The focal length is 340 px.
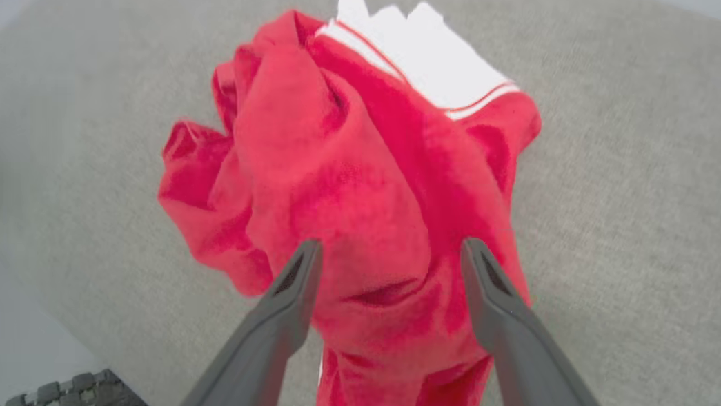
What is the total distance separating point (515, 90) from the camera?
229mm

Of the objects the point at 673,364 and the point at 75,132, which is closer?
the point at 673,364

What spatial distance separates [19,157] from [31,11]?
20.0 cm

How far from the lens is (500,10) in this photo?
27.7 cm

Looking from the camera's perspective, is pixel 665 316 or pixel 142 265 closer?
pixel 665 316

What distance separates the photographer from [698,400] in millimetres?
164

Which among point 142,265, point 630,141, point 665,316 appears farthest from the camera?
point 142,265

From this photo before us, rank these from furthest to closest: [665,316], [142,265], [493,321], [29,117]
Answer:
[29,117] → [142,265] → [665,316] → [493,321]

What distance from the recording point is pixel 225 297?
0.232m

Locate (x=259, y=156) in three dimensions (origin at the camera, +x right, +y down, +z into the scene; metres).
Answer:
(-0.038, -0.018, 0.134)

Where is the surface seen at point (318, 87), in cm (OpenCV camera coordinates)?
(-1.8, -4.9, 14.6)

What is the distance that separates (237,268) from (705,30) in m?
0.403

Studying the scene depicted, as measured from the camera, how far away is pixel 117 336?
9.53 inches

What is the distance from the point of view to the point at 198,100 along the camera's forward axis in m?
0.281

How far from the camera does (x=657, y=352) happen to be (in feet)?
0.571

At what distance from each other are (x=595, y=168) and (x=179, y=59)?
33.8 centimetres

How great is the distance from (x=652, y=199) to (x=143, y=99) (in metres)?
0.385

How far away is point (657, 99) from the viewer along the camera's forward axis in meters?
0.227

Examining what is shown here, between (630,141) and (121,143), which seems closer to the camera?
(630,141)

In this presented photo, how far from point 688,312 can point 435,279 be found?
0.528 feet

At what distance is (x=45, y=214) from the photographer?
289 millimetres

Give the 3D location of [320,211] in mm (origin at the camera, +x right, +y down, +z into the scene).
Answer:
(-15, 3, 131)

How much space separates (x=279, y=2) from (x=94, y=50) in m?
0.184
